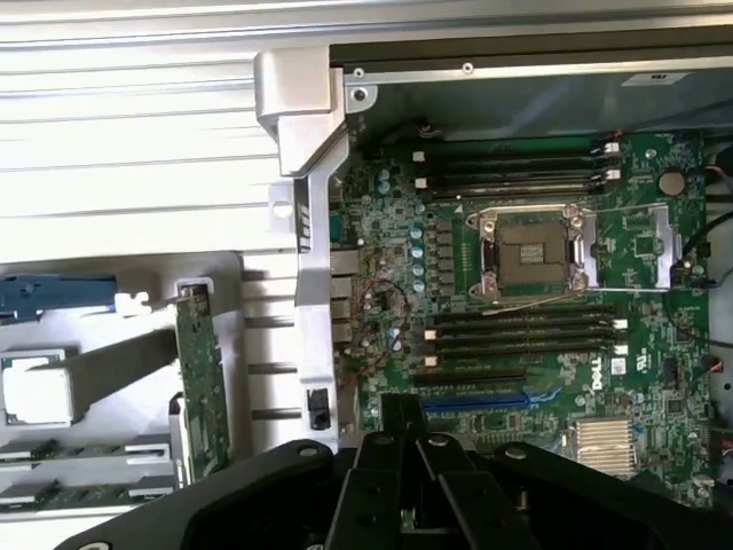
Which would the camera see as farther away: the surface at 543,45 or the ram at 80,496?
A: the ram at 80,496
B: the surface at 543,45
A
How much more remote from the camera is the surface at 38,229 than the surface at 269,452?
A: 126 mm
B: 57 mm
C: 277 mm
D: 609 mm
C
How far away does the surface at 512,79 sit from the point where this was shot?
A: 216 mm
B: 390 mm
A
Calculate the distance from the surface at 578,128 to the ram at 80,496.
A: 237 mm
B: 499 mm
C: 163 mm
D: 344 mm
B
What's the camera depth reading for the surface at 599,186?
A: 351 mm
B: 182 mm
A
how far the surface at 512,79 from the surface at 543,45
20 mm
